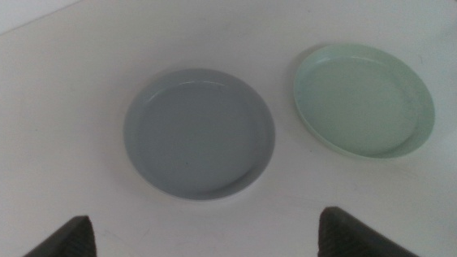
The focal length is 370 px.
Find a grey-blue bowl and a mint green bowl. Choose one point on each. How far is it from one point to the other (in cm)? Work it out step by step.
Grey-blue bowl: at (199, 133), depth ≈ 49.1 cm
Mint green bowl: at (364, 96), depth ≈ 53.2 cm
Difference in the image plane ≈ 24.4 cm
Depth difference = 53.2 - 49.1 = 4.1 cm
Distance = sqrt(difference in the image plane^2 + depth difference^2) = sqrt(24.4^2 + 4.1^2) = 24.7 cm
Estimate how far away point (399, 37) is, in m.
0.614
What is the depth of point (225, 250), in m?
0.411
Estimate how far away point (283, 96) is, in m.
0.536
